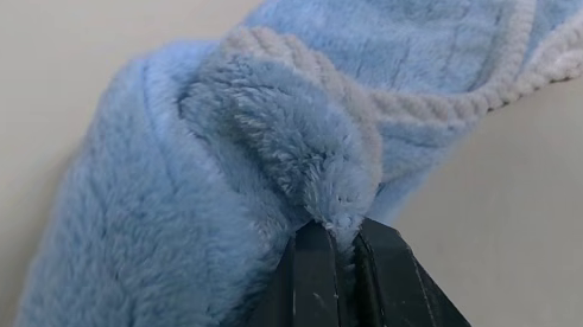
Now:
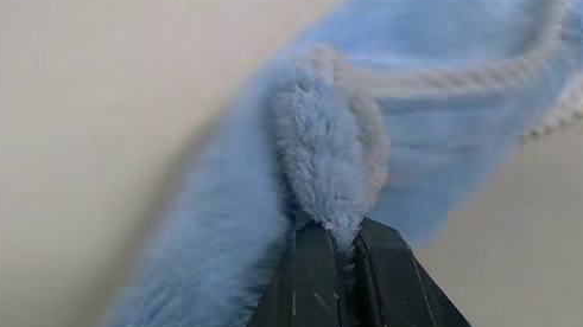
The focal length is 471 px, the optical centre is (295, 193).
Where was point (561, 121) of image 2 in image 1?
[535, 87]
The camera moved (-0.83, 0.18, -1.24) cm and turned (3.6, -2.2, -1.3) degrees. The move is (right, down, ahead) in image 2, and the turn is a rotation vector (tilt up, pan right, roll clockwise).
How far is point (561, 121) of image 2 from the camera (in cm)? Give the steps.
Same point in image 1: (535, 87)
Lens distortion: small
Corrected for the turn = (535, 87) rotated by (-3.6, 2.2, 1.3) degrees = (557, 122)
Disparity in x = 557 - 561 = -4 px, too small to triangulate
Depth: about 16.9 cm
